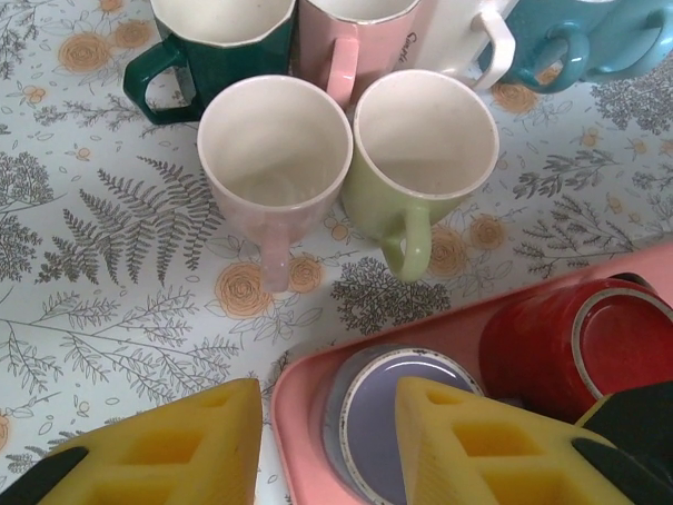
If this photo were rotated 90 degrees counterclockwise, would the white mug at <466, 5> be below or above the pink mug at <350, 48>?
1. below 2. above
2
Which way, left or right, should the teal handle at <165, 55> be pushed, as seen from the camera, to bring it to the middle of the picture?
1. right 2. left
1
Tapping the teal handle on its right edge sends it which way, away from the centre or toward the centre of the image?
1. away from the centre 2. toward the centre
1
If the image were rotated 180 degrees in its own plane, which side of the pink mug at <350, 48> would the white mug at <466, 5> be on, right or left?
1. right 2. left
2
